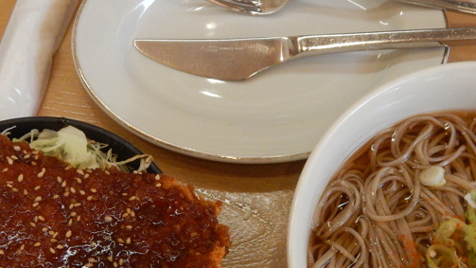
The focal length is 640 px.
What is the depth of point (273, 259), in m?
0.331
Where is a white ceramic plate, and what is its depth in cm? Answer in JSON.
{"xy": [270, 95], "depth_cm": 36.9}
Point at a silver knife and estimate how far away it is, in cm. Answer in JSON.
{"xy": [300, 45], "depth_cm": 36.6}
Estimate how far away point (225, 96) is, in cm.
37.0
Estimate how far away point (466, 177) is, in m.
0.304
